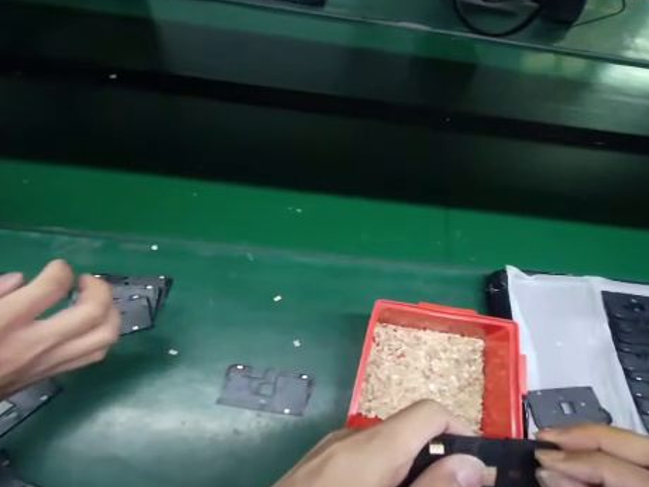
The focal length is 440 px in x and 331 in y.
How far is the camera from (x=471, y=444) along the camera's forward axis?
0.184 meters

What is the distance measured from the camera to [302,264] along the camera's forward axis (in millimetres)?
443

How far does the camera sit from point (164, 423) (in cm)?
35.3

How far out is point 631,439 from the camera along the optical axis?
175 mm

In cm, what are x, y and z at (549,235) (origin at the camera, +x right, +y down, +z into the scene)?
(27.4, -1.3, 50.4)

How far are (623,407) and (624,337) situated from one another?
0.276ft

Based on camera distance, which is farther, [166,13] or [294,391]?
[166,13]

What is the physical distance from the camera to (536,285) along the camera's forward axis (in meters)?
0.419

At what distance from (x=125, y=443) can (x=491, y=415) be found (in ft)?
0.924

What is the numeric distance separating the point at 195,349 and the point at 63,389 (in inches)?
3.92

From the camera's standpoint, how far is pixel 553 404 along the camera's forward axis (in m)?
0.353

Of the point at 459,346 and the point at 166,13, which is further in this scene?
the point at 166,13

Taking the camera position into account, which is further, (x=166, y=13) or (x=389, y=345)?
(x=166, y=13)

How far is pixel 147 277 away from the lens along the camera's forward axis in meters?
0.428

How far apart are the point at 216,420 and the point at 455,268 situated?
285mm

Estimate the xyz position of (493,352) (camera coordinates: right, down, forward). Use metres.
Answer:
(0.152, 0.128, 0.380)

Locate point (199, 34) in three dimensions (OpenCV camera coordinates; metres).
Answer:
(-0.293, -0.658, 1.071)

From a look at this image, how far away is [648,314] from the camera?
16.28 inches

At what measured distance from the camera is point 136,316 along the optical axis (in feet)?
1.316

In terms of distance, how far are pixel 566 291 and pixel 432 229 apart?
16.3 centimetres

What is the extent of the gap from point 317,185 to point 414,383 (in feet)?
1.518
